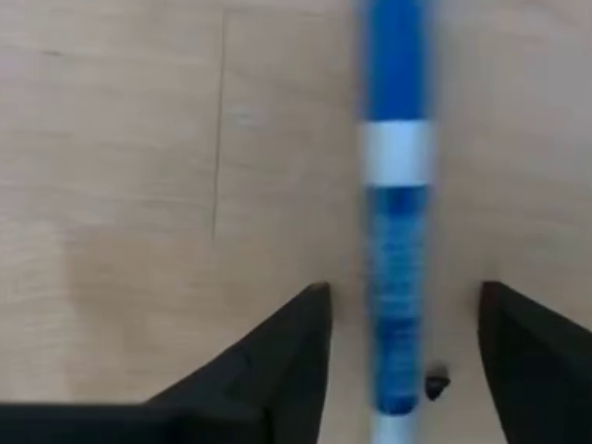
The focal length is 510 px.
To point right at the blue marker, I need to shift 0.002 m to the left and 0.019 m up.
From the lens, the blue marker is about 0.098 m away.
